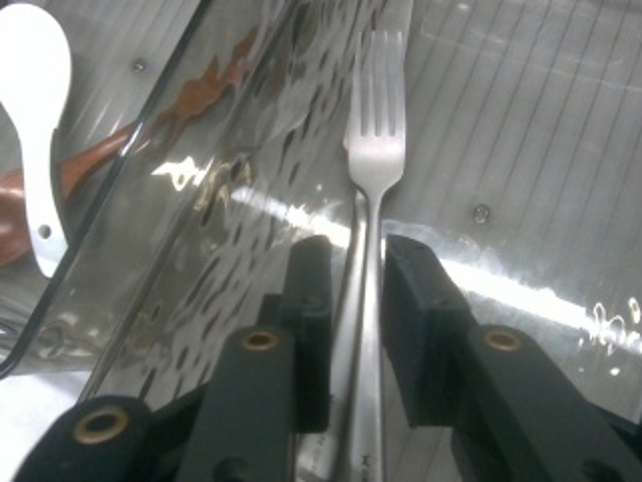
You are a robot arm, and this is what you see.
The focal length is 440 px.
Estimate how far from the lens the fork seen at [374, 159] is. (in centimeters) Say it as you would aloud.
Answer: Eighteen centimetres
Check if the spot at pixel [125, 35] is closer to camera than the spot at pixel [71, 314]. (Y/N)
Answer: N
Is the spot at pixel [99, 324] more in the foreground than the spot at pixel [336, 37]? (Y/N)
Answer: Y
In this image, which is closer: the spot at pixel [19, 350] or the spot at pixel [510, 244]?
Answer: The spot at pixel [19, 350]
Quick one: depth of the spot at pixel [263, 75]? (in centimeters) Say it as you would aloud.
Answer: Twelve centimetres
